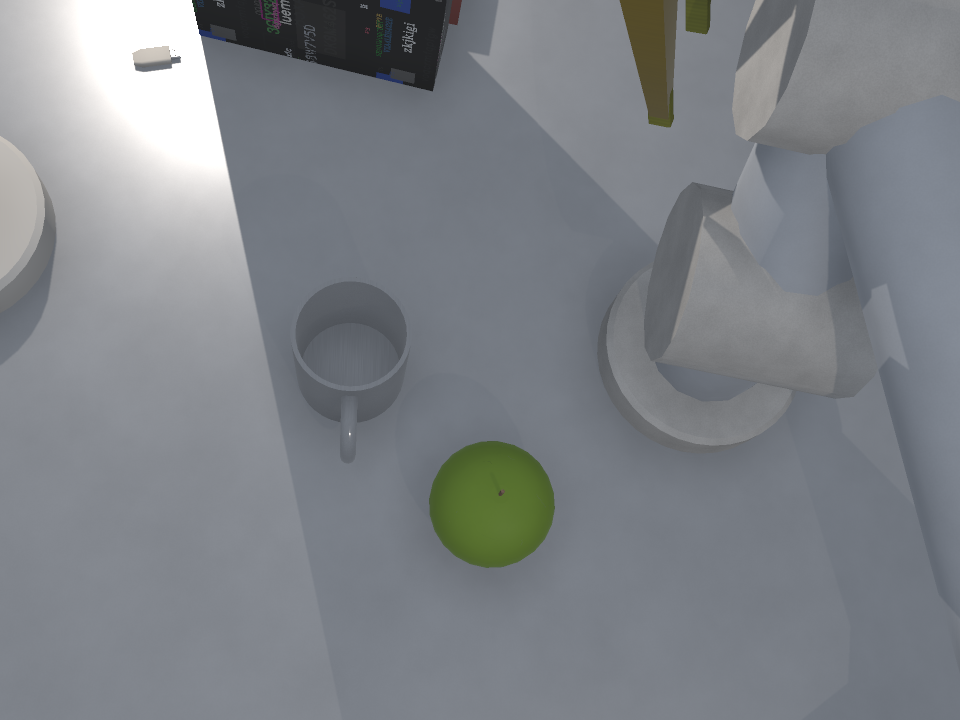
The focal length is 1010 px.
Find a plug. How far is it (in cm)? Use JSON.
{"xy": [155, 56], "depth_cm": 75.0}
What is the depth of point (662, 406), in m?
0.69
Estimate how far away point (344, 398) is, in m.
0.62
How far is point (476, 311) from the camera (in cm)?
72.9
